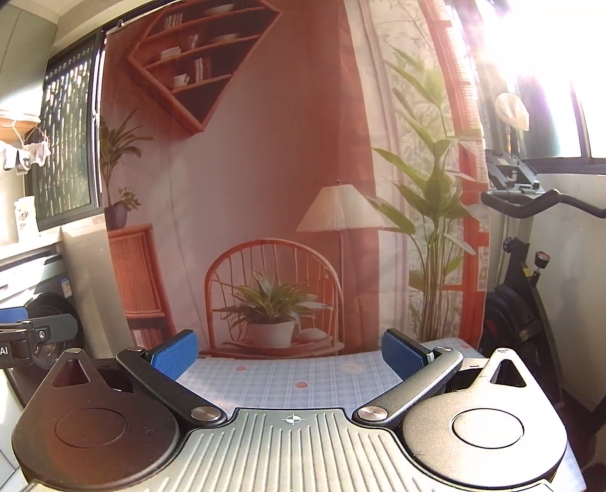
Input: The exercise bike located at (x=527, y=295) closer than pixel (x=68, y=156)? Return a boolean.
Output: True
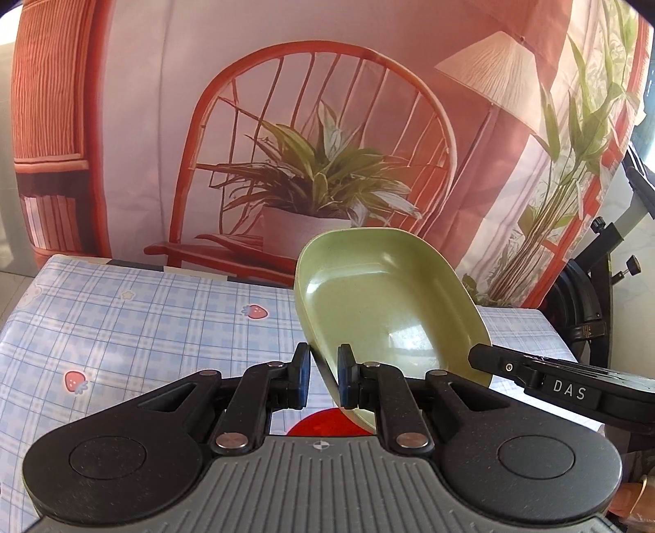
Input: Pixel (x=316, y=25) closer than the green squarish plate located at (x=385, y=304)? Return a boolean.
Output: False
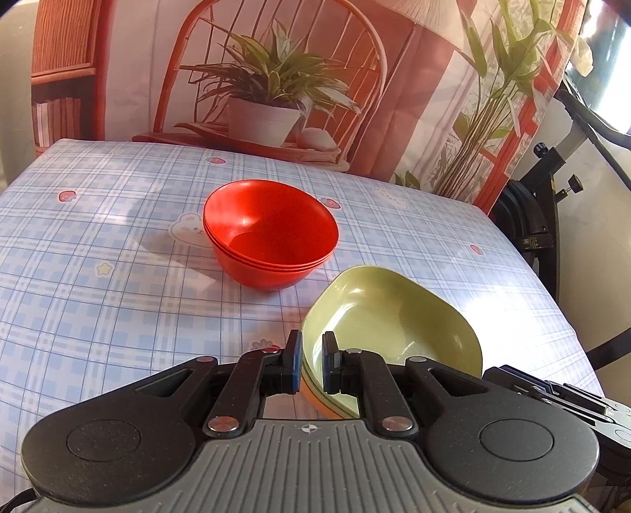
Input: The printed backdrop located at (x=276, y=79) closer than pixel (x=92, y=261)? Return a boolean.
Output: False
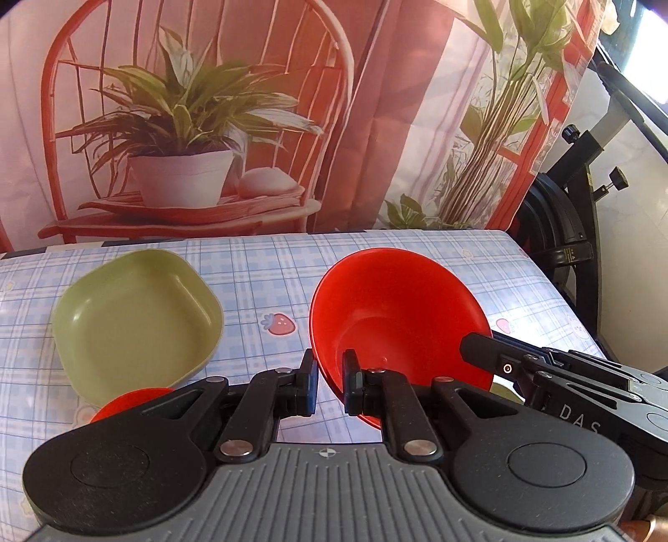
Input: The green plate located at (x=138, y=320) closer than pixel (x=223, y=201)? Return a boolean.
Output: True
